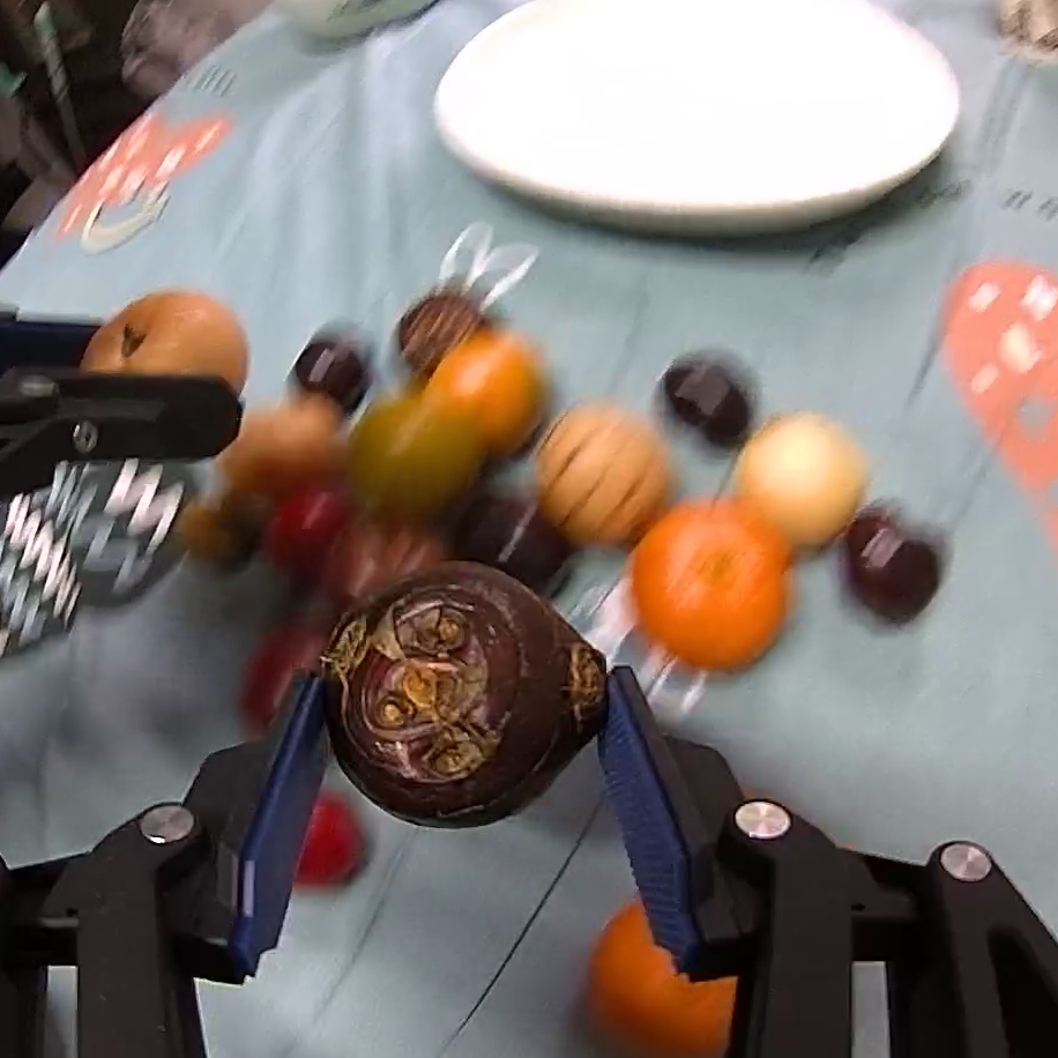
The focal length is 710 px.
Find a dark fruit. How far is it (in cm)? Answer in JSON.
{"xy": [891, 563], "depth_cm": 16.5}
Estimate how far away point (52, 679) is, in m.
0.244
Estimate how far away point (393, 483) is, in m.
0.199
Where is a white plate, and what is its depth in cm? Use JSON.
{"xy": [660, 99], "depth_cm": 31.2}
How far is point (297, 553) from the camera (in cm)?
21.6
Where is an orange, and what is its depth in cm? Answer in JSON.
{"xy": [710, 573], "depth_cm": 16.8}
